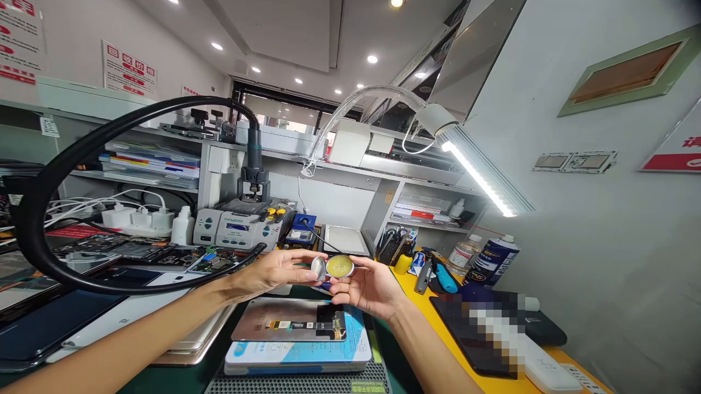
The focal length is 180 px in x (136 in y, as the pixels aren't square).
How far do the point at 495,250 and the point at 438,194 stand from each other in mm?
278

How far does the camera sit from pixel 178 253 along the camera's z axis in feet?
1.301

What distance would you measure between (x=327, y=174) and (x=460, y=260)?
1.903 feet

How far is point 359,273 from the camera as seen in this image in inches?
12.79

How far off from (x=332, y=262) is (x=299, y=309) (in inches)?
4.22

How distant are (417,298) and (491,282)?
222mm

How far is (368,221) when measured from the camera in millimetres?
694

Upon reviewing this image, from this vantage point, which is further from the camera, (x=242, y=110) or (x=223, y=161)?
(x=223, y=161)

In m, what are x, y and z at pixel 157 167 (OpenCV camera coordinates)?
(-0.477, -0.097, 0.439)

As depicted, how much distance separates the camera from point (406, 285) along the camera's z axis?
46.0cm

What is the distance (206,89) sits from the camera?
2876 millimetres

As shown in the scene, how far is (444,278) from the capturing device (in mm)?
488

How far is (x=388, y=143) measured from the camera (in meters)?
0.478

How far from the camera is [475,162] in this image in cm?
20.9

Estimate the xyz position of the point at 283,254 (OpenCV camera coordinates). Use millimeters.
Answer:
(-104, 123, 284)

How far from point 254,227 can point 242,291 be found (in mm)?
231

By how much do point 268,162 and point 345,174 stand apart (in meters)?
0.288

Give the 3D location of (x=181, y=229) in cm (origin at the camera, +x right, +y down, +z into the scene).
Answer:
(-40.7, 10.6, 42.8)

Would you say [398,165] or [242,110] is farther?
[398,165]

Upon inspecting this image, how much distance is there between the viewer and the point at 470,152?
212mm
